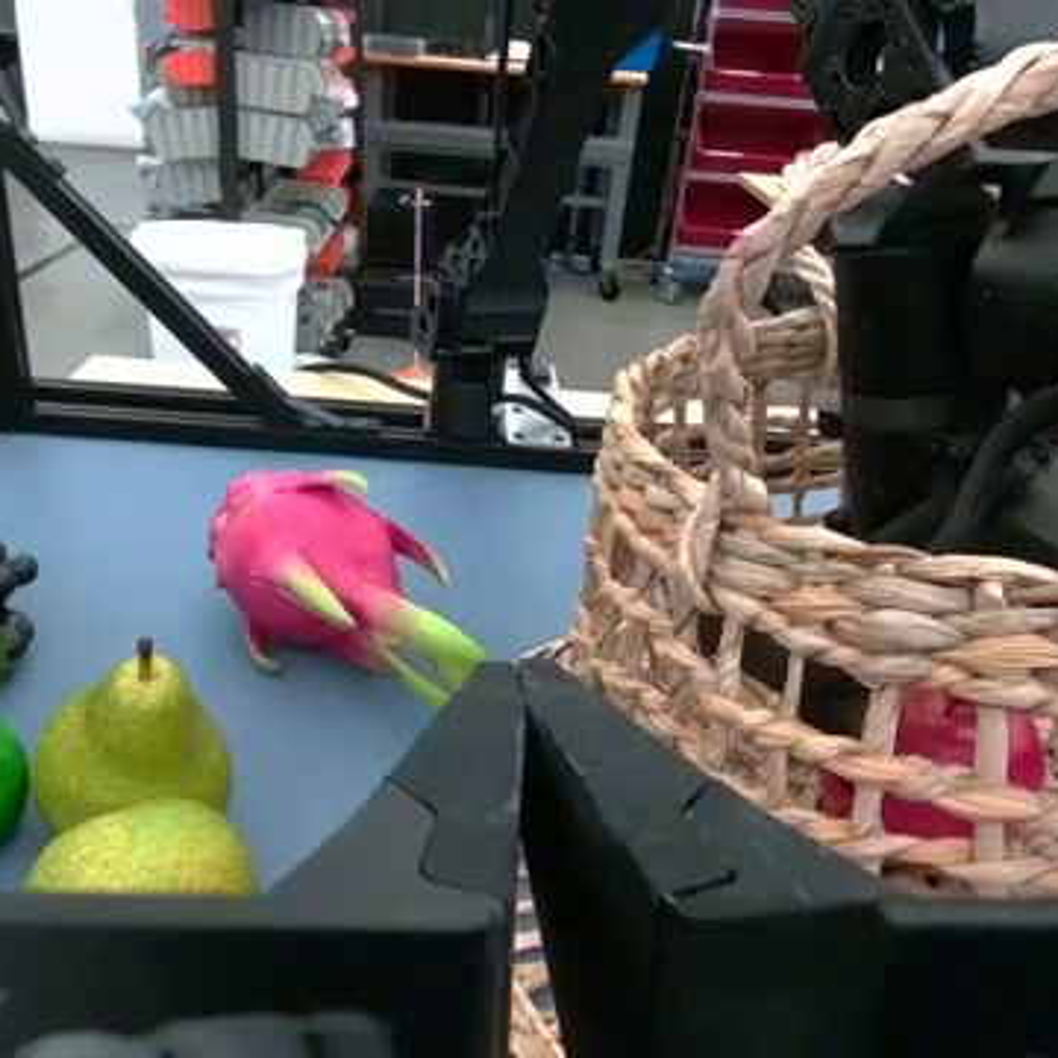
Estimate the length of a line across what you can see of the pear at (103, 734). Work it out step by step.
Actual size ≈ 6.8 cm
Edges: (38, 744), (213, 719)
Apparent size = √((213 − 38)² + (744 − 719)²) = 177 px
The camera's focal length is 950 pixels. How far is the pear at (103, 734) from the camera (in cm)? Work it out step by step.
Distance from the camera = focal length × actual size ÷ apparent size = 950 × 6.8 ÷ 177 = 36.5 cm
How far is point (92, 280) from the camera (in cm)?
389.8
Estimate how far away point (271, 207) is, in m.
2.786
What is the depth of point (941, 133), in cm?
14.8
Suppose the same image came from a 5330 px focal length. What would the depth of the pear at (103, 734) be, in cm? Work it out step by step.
Distance from the camera = focal length × actual size ÷ apparent size = 5330 × 6.8 ÷ 177 = 204.8 cm
